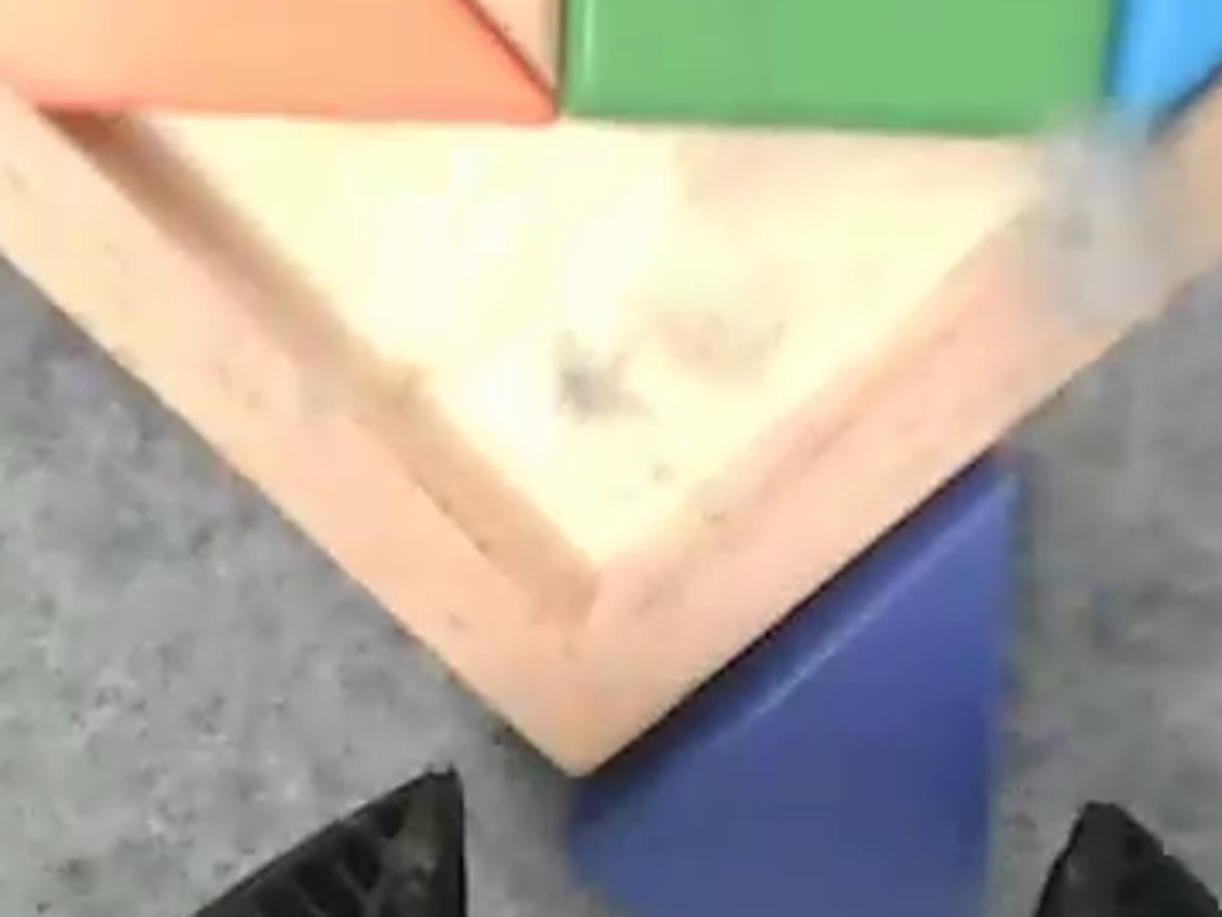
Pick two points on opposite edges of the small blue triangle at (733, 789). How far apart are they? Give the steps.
Actual size: about 3.2 cm
Opposite edges: (592, 778), (988, 811)
Size in the image = sqrt((988 - 592)^2 + (811 - 778)^2) = 397 px
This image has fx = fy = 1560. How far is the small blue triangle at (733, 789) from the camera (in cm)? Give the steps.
Distance from the camera = focal length * actual size / size in the image = 1560 * 3.2 / 397 = 12.6 cm
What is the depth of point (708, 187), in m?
0.114
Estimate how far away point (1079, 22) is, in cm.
10.1
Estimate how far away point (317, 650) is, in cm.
13.0
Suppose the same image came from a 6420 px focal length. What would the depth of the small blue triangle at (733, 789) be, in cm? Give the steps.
Distance from the camera = focal length * actual size / size in the image = 6420 * 3.2 / 397 = 51.7 cm
